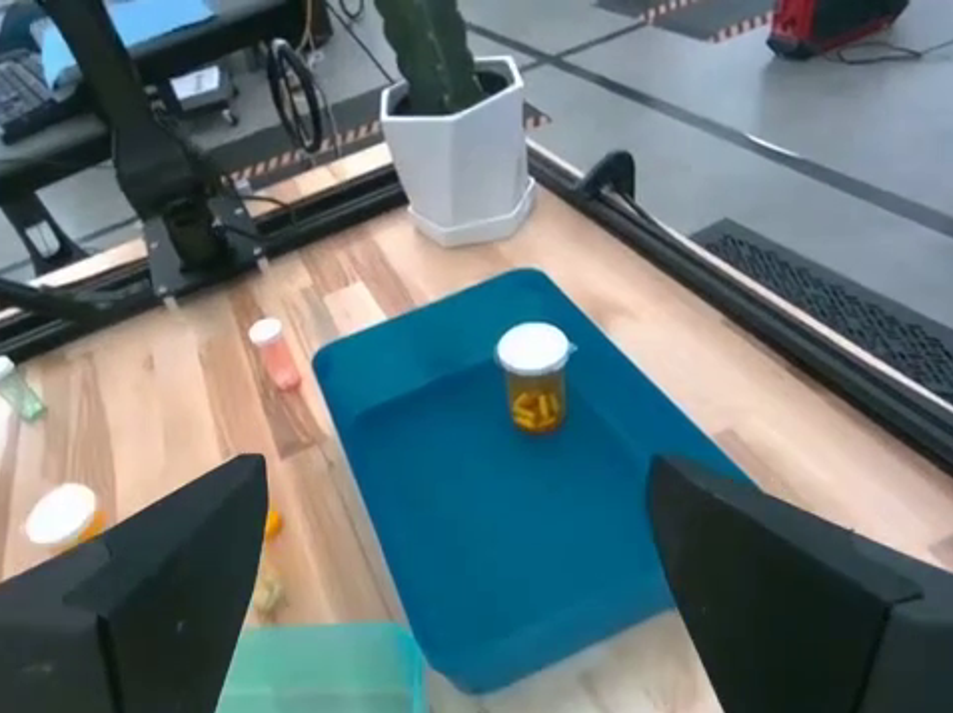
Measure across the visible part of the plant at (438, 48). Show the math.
Physical size ≈ 6.3 cm
Edge pixels: (398, 61), (465, 41)
Size in the image = sqrt((465 - 398)^2 + (61 - 41)^2) = 70 px
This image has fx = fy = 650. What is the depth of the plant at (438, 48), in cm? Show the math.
Distance = focal length * physical size / size in the image = 650 * 6.3 / 70 = 58.5 cm
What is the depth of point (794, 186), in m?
2.371
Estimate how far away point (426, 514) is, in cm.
43.9
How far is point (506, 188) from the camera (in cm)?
64.2
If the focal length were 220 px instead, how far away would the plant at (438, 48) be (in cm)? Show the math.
Distance = focal length * physical size / size in the image = 220 * 6.3 / 70 = 19.8 cm
